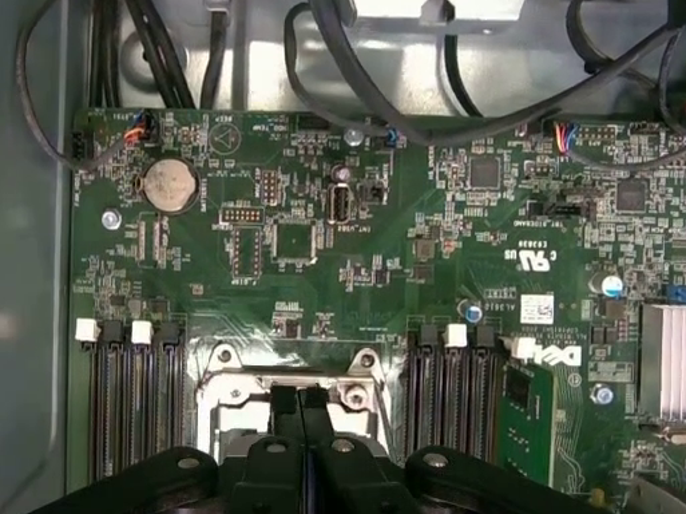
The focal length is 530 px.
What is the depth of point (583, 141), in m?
0.207
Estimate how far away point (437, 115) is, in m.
0.207
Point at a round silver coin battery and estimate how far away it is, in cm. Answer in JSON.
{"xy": [171, 186], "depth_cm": 20.3}
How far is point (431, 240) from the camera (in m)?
0.207
